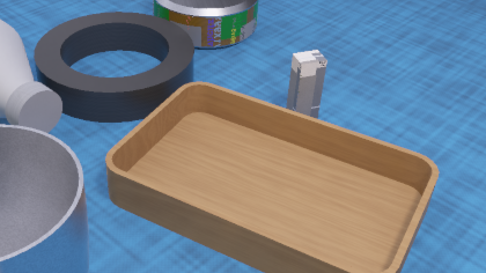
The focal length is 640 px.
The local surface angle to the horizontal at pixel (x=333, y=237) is 0°.
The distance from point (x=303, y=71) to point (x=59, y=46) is 0.174 meters.
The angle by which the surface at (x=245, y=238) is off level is 90°.
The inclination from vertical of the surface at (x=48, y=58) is 90°.
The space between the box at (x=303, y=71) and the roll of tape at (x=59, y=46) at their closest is 0.071 meters.
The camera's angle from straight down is 52°.
